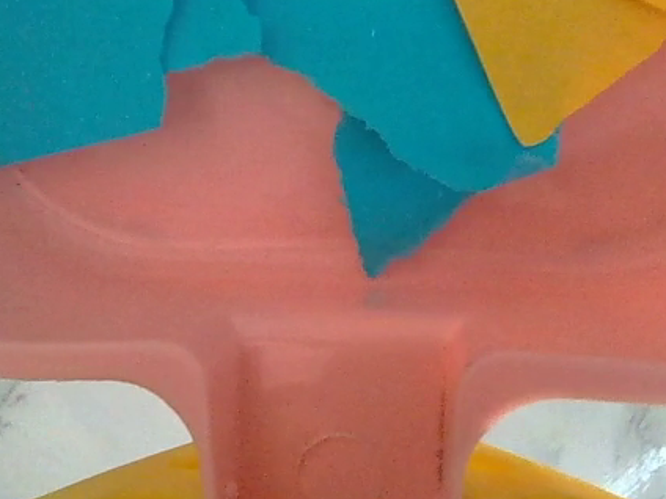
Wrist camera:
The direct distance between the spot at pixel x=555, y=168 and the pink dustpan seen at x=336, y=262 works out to 32 mm.
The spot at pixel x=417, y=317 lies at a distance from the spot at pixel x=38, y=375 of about 41 mm.
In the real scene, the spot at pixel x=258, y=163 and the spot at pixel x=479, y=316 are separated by 36 mm, point to point.
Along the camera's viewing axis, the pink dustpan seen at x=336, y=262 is 85 mm out.
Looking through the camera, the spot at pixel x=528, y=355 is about 61 mm away.
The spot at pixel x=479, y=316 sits 71 mm from the camera.
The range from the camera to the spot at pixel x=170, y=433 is 271 mm.
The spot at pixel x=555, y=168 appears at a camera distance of 81 mm.
